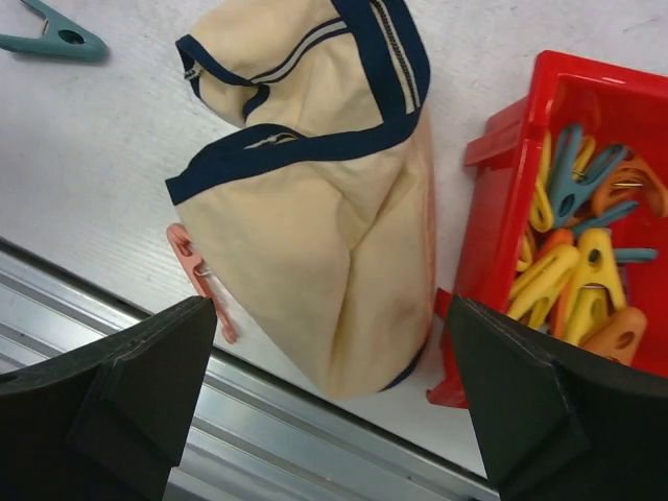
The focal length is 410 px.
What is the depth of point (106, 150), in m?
0.246
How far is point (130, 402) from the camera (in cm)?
9.1
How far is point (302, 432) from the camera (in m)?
0.262
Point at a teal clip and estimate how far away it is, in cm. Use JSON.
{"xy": [64, 39], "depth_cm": 23.2}
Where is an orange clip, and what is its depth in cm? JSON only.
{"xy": [191, 261], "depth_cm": 23.9}
